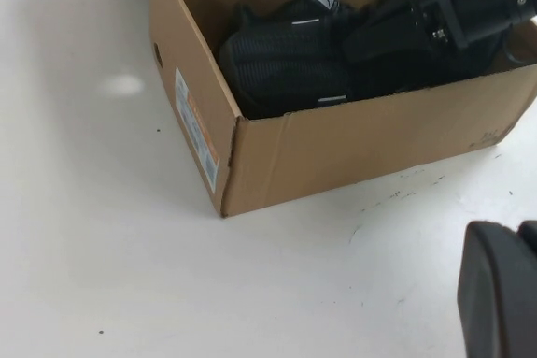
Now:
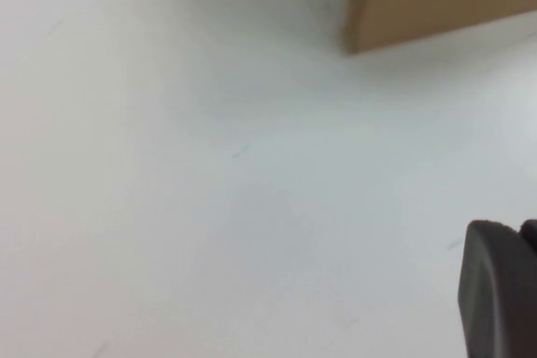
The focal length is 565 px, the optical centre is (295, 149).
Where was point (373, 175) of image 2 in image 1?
[246, 341]
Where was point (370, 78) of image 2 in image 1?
[244, 240]
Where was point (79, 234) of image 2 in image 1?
out of view
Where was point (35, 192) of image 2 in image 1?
out of view
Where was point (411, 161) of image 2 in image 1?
[284, 324]
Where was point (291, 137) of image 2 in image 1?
[163, 305]
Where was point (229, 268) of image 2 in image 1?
out of view
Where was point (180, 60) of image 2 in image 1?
[48, 227]
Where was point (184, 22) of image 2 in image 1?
[55, 187]
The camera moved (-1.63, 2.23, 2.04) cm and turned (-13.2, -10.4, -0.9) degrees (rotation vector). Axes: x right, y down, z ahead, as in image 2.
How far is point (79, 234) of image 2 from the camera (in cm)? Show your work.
In image 1: out of view, so can't triangulate
Depth ≈ 38.4 cm
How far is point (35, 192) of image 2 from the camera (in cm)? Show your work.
In image 1: out of view, so can't triangulate
Depth ≈ 39.6 cm
